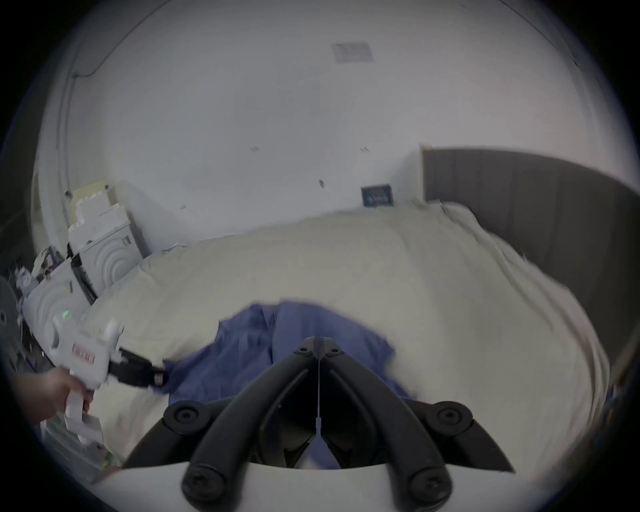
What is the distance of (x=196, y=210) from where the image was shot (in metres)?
1.096

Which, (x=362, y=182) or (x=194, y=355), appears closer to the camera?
(x=194, y=355)

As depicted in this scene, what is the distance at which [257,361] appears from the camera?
260 millimetres

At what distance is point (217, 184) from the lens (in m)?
1.019

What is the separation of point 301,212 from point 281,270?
0.631 m

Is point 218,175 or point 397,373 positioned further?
point 218,175

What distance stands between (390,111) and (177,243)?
1717 mm

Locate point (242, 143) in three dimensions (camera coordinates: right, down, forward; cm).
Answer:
(-45.0, -65.7, 91.4)

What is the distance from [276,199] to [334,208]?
34.7 centimetres

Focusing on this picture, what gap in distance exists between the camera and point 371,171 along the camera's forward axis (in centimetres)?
98.5

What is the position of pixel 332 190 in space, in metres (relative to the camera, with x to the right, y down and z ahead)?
(0.072, -0.377, 1.041)

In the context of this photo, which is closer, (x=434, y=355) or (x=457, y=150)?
(x=434, y=355)

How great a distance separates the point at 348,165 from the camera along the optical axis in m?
0.976

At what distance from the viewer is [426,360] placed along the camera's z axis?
234mm

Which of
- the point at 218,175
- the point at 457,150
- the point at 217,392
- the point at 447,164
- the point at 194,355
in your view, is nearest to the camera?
the point at 217,392

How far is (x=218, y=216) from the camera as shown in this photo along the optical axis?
1.115 meters

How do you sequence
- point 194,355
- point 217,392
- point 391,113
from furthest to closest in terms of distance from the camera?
point 391,113
point 194,355
point 217,392

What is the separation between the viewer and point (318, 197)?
1061mm

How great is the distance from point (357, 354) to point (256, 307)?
223 mm

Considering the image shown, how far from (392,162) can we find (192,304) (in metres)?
1.154

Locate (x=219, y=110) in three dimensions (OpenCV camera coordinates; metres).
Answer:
(-0.606, -0.876, 0.803)

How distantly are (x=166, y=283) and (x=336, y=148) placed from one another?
1.063 m

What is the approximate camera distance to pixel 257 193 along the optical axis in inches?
41.40
